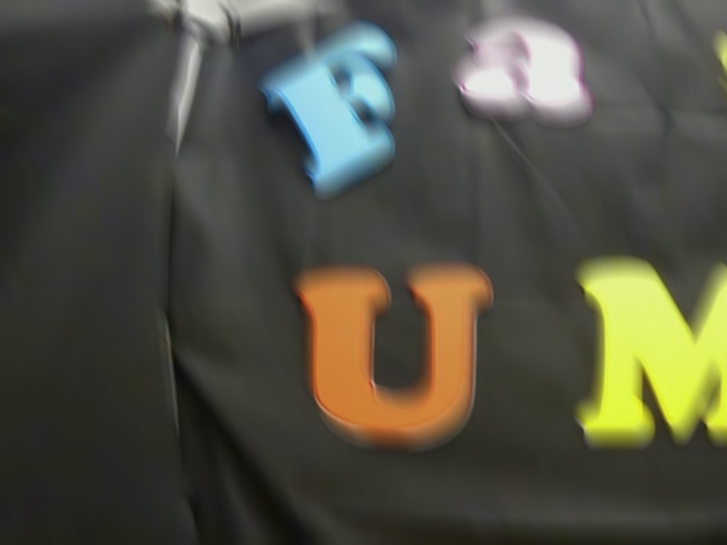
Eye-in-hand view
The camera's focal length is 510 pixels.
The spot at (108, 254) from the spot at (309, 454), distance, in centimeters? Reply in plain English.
I get 54.3 centimeters.

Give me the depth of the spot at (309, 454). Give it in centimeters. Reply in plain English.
80.4 centimeters.

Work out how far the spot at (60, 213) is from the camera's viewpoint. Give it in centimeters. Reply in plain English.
I'd say 75.9 centimeters.

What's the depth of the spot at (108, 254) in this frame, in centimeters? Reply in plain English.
82.4 centimeters or so.

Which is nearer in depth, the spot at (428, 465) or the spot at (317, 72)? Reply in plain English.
Closer: the spot at (428, 465)

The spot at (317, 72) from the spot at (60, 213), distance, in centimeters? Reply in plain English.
Somewhere around 56.4 centimeters.

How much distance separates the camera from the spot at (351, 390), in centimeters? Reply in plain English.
Close to 80.9 centimeters.

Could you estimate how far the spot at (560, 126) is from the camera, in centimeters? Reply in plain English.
Maybe 78.1 centimeters.

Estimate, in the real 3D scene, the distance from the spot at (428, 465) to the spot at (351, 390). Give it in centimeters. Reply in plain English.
My estimate is 19.1 centimeters.

